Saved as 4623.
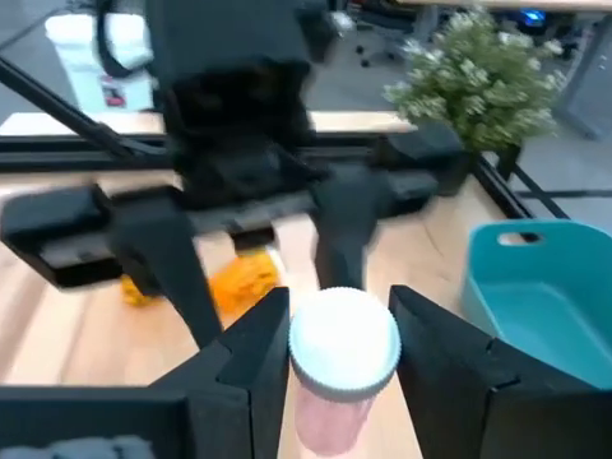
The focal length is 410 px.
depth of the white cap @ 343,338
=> About 9.3 cm.
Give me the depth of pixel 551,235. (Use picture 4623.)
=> About 40.8 cm.
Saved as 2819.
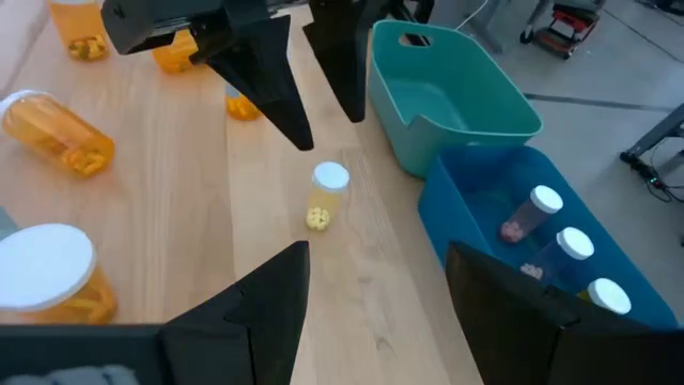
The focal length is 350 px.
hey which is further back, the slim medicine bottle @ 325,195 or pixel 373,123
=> Pixel 373,123.
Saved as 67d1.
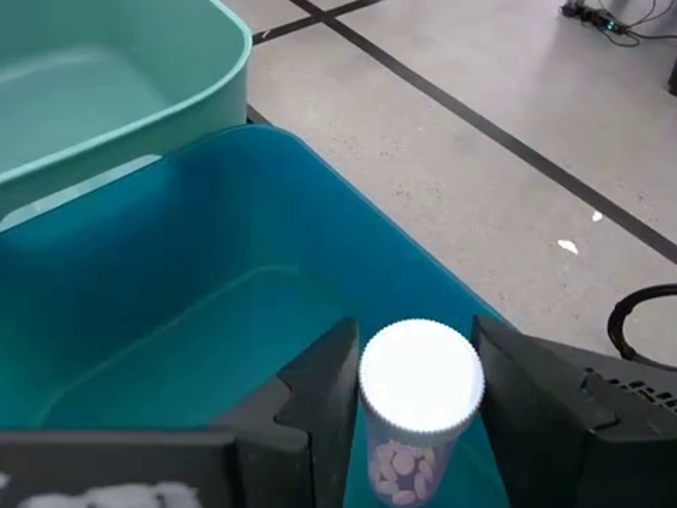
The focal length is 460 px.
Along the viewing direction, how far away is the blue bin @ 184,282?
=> About 17.6 cm.
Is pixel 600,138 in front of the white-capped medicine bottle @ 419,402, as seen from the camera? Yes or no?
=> No.
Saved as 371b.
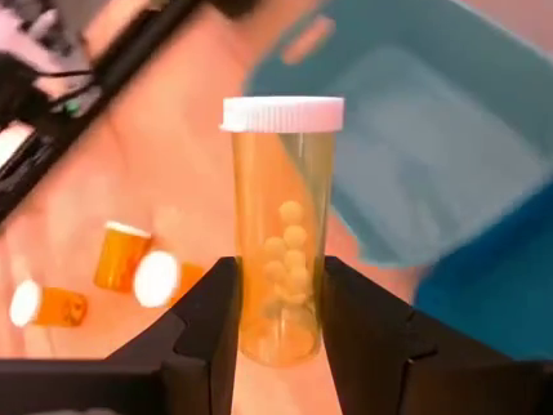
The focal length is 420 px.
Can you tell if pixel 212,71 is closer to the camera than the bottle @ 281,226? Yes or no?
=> No.
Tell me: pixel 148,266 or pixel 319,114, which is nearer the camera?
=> Pixel 319,114.
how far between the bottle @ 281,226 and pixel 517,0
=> About 34.3 cm.
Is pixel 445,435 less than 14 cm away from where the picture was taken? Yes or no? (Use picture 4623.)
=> Yes.
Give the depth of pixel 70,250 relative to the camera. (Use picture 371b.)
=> About 49.5 cm.
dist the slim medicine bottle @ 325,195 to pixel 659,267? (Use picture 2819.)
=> About 207.9 cm.
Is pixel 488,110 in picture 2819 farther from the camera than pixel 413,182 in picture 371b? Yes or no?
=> Yes.
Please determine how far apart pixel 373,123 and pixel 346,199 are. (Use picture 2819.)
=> About 12.6 cm.
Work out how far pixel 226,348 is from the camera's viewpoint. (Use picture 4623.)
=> About 7.0 cm.
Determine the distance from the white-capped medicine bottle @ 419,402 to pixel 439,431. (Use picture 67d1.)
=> About 0.6 cm.
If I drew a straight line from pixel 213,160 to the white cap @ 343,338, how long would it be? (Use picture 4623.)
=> About 10.4 cm.
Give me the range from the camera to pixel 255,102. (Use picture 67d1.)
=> About 163.4 cm.
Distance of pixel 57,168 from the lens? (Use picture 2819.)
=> About 27.3 cm.
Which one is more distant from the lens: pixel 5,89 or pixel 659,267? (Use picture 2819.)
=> Pixel 659,267.
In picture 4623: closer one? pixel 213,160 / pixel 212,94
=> Pixel 212,94.
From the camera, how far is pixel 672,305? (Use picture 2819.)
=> About 149.4 cm.
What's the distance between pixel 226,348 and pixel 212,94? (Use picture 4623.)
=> About 10.2 cm.
